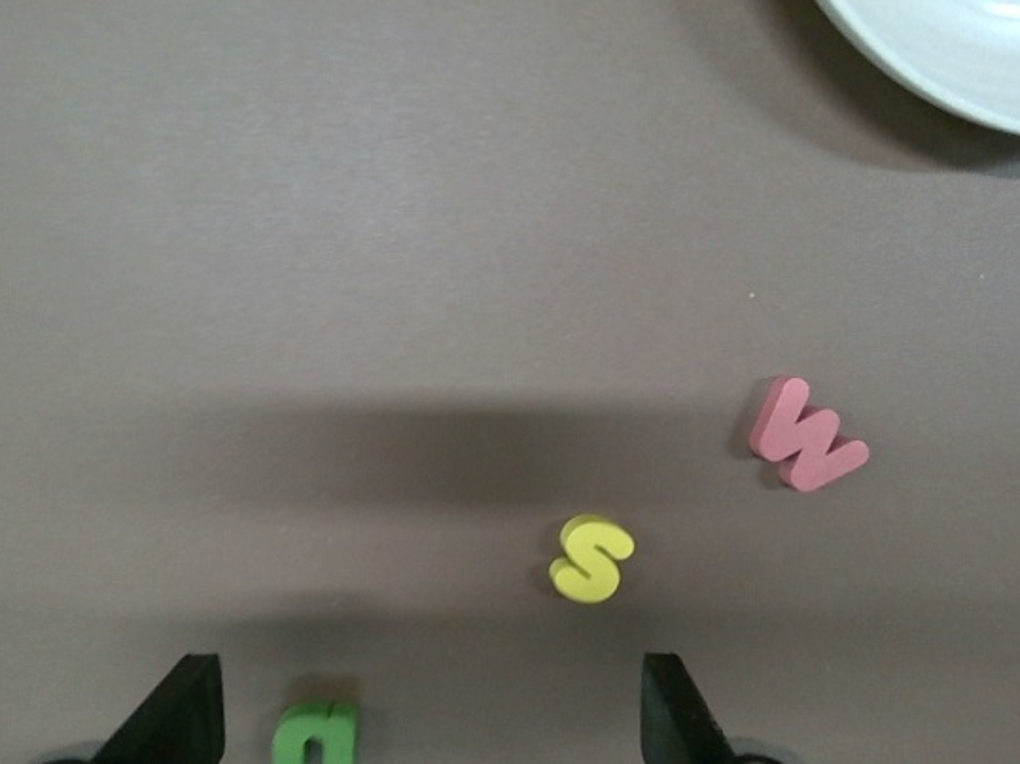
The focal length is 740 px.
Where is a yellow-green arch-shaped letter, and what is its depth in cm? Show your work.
Position in the image: (328, 725)
Endpoints: (273, 746), (354, 746)
Span in the image = 354 - 273 = 81 px
Actual span ≈ 2.3 cm
Depth = focal length × actual span / span in the image = 740 × 2.3 / 81 = 21.0 cm
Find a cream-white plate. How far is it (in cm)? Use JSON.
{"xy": [967, 17], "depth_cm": 20.2}
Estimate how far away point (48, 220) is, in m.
0.195
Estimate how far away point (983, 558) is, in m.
0.233
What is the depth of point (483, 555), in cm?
21.8
